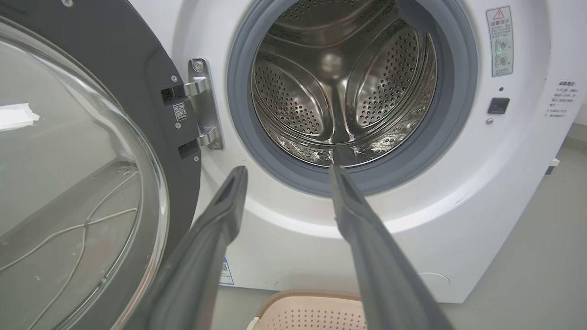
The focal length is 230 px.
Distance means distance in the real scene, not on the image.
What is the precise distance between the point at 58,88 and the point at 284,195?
333 millimetres

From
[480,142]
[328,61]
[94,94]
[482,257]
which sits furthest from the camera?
[328,61]

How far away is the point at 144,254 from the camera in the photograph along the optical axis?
0.787ft

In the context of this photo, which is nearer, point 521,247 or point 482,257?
point 482,257

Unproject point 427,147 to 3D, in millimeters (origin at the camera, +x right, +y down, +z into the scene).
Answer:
(206, -26, 357)

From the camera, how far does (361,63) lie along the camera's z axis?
0.66 metres

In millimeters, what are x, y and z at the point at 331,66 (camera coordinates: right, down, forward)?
(108, -284, 663)

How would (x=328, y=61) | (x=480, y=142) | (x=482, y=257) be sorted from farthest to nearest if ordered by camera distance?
1. (x=328, y=61)
2. (x=482, y=257)
3. (x=480, y=142)

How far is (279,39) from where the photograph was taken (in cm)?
63.2

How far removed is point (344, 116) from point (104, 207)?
0.65m

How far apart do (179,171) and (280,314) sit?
34.1 cm

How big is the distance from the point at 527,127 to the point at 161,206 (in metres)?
0.46

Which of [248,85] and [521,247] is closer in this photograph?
[248,85]

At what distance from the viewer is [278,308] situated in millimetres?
449

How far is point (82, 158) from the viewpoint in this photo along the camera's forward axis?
21.5 centimetres

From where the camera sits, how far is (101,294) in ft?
0.79

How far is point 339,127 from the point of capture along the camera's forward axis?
2.512ft

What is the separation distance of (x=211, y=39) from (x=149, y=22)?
7.9cm

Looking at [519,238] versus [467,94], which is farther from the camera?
[519,238]

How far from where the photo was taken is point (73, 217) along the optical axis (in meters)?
0.23

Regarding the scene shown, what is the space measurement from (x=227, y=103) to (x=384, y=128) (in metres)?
0.55

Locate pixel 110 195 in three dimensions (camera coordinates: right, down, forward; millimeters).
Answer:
(-198, 33, 248)

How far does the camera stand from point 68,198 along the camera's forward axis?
8.60 inches
